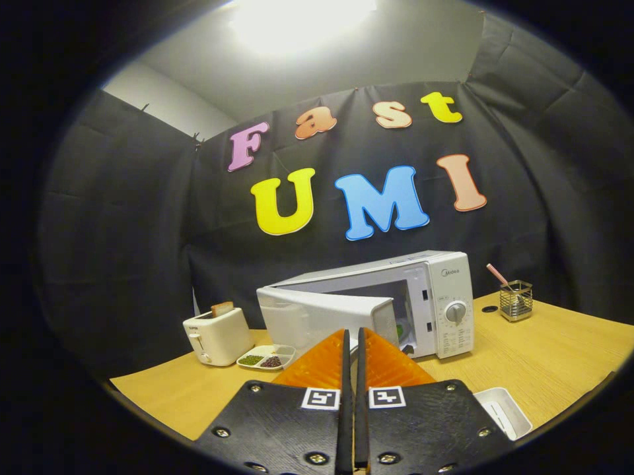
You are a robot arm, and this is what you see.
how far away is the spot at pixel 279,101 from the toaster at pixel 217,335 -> Roughly 256.7 centimeters in a straight line.
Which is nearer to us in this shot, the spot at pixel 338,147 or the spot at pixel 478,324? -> The spot at pixel 478,324 is the nearer one.
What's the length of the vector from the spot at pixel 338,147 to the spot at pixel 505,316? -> The distance is about 96.1 centimeters.
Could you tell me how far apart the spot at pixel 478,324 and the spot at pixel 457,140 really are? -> Straight line: 87.2 centimeters.
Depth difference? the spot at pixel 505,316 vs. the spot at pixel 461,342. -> 7.5 centimeters, approximately.
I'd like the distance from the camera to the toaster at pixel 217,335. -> Roughly 48.7 centimeters.
